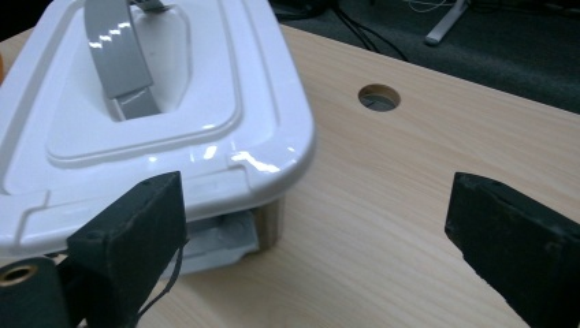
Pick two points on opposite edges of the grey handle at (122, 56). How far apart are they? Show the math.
Real size ≈ 2.3 cm
Endpoints: (94, 65), (140, 51)
Size in pixels = √((140 - 94)² + (65 - 51)²) = 48 px
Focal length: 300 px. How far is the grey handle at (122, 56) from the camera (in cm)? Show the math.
Depth = focal length · real size / size in pixels = 300 · 2.3 / 48 = 14.4 cm
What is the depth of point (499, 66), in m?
1.401
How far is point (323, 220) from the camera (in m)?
0.260
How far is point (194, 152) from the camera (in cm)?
14.2
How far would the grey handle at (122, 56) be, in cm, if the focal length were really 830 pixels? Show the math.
Depth = focal length · real size / size in pixels = 830 · 2.3 / 48 = 39.8 cm
